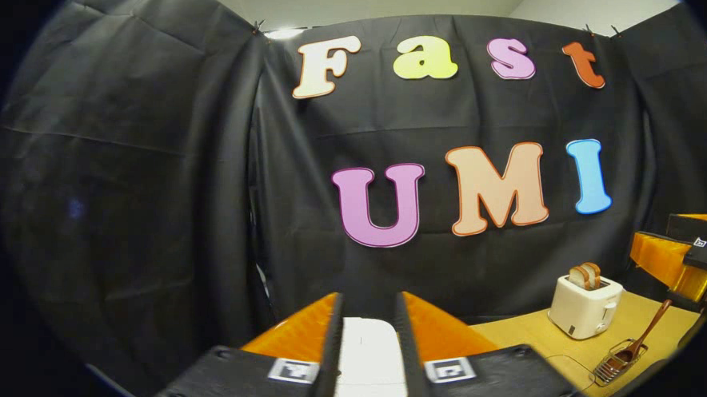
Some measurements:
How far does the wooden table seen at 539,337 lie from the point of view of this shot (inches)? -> 17.2
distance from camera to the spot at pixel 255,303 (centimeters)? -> 78.3
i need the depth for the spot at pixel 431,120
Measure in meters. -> 0.755
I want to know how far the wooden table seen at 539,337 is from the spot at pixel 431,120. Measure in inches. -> 31.9
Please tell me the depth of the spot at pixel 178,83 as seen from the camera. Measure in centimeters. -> 53.0
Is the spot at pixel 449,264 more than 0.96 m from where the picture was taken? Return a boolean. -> False
